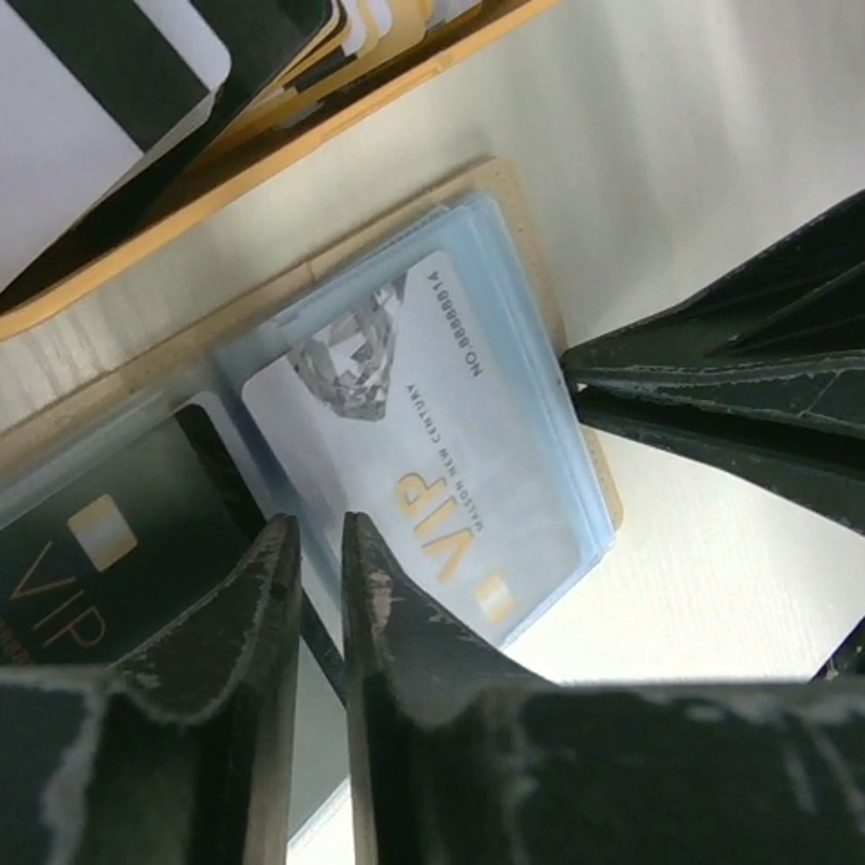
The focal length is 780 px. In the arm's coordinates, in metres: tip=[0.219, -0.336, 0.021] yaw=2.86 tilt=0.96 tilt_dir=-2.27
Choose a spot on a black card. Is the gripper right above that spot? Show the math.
Black card: at (85, 575)
Going straight down, the gripper lands at: (309, 529)
Offset right in the image ≈ -0.044 m
Offset up in the image ≈ -0.004 m
Image right, in the arm's axes = (cos(yaw), sin(yaw)) = (cos(2.86), sin(2.86)) = (-0.961, 0.278)
Image up, in the arm's axes = (-sin(yaw), cos(yaw)) = (-0.278, -0.961)
Move = offset right · image right + offset up · image up = -0.044 · (-0.961, 0.278) + (-0.004) · (-0.278, -0.961) = (0.043, -0.008) m
Goal = tip + move = (0.219, -0.336) + (0.043, -0.008) = (0.262, -0.344) m
Distance to move = √(0.043² + (-0.008)²) = 0.044 m
Lined up (within 0.02 m)? 0.044 ≥ 0.02, so no
